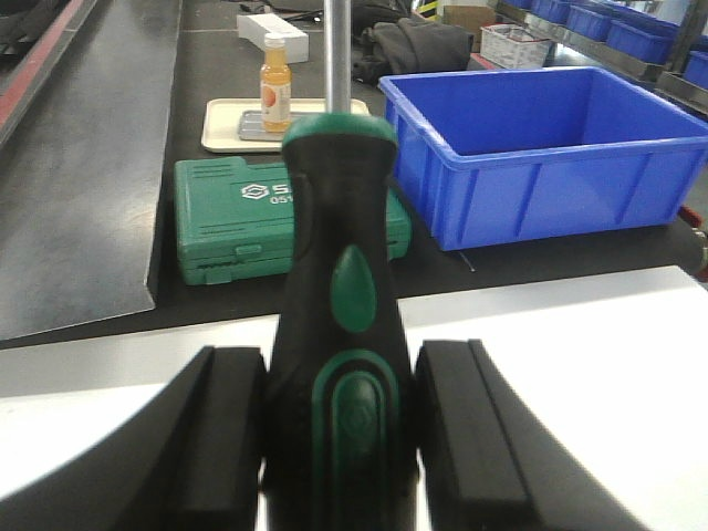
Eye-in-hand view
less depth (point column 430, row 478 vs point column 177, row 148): Point column 430, row 478
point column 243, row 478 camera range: 8 centimeters
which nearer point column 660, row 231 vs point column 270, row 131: Point column 660, row 231
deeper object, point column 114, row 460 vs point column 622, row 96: Point column 622, row 96
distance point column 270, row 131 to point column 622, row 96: 71 centimeters
